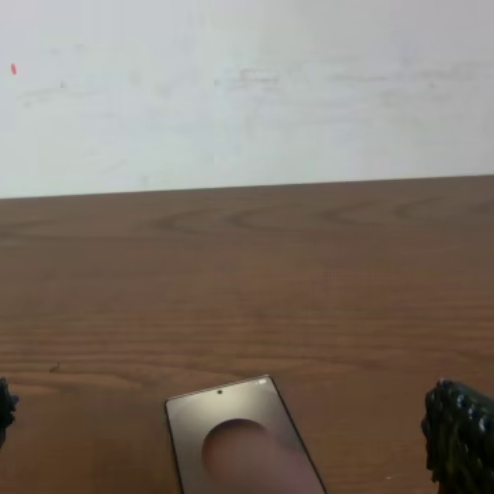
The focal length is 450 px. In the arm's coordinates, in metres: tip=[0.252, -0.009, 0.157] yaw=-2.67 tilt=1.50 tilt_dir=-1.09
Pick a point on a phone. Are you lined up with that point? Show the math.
Phone: pixel (235, 439)
Spot straight below the gripper: below the picture
Offset right in the picture ~ 0.008 m
Offset up in the picture ~ 0.113 m
Picture right, in the arm's axes = (cos(yaw), sin(yaw)) = (cos(-2.67), sin(-2.67)) = (-0.891, -0.454)
Picture up, in the arm's axes = (-sin(yaw), cos(yaw)) = (0.454, -0.891)
Move = offset right * picture right + offset up * picture up = 0.008 * (-0.891, -0.454) + 0.113 * (0.454, -0.891) = (0.044, -0.104) m
Goal = tip + move = (0.252, -0.009) + (0.044, -0.104) = (0.296, -0.113) m
Distance to move = sqrt(0.044**2 + (-0.104)**2) = 0.113 m
Lined up (within 0.02 m)? 0.113 >= 0.02, so no
